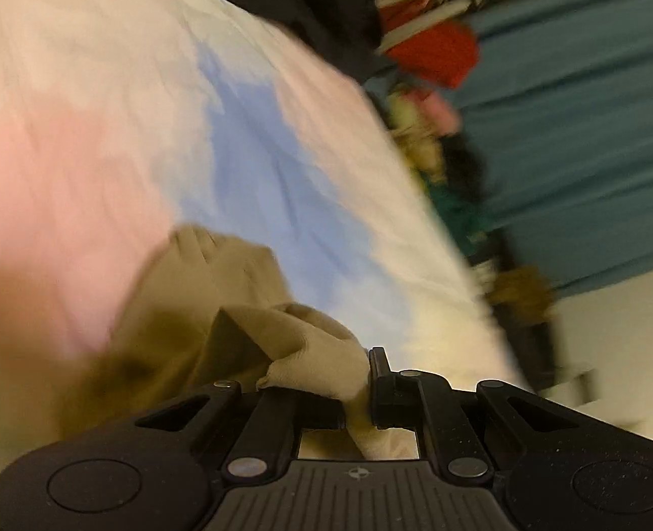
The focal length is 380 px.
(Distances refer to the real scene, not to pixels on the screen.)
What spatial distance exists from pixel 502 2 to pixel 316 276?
4.763 feet

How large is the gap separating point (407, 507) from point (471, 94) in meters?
1.62

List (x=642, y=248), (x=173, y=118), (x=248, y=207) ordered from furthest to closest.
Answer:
(x=642, y=248) > (x=248, y=207) > (x=173, y=118)

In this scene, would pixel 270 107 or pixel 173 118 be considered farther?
pixel 270 107

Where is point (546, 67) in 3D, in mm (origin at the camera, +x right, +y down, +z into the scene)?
(884, -824, 1194)

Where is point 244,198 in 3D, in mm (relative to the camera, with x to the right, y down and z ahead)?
(-72, -57, 319)

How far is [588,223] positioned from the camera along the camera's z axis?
1615mm

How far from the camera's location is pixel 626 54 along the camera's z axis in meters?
1.01

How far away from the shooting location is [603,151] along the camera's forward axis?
1.35 meters

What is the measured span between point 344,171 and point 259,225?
0.690ft

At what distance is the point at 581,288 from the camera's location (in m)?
1.87

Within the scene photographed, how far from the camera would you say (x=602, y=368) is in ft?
4.85

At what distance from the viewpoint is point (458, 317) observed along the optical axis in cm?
68.2

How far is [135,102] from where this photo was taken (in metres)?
0.24

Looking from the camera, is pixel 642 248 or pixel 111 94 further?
pixel 642 248

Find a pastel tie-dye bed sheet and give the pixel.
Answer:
(154, 107)

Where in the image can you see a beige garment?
(235, 319)

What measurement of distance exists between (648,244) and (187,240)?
230.8cm

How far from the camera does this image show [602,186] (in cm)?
145.8
